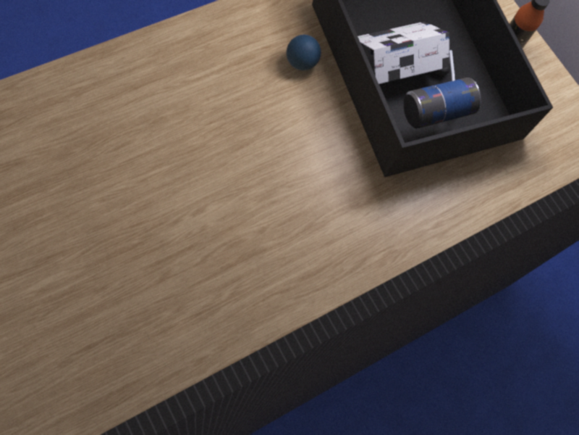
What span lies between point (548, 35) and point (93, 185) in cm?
129.3

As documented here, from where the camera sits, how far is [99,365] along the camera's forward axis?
1084 millimetres

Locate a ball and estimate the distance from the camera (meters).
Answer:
[303,52], 1.275 meters

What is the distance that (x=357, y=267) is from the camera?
1198 millimetres

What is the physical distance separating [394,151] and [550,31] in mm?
894

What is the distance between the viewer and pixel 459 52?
1391 mm

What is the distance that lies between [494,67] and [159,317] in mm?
803

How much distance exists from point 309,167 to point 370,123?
0.457 feet

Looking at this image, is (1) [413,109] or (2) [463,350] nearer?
(1) [413,109]

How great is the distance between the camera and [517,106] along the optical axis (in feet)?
4.321

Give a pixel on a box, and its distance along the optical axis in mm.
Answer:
(406, 51), 1253 mm

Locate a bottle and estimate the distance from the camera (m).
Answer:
[528, 19], 1.300 m

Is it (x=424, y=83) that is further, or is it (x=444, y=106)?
(x=424, y=83)

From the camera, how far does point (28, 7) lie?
213.3 centimetres

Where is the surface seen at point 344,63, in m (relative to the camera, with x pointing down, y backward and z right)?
(-0.292, -1.306, 0.105)

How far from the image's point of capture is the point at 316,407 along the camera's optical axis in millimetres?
1798

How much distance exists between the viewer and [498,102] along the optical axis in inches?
53.49

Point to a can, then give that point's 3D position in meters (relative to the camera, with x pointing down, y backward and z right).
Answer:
[441, 102], at (-0.197, -1.178, 0.261)

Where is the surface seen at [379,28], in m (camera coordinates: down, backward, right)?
(-0.381, -1.388, 0.182)

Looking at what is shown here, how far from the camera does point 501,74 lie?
4.399 feet

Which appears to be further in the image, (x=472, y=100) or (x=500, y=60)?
(x=500, y=60)
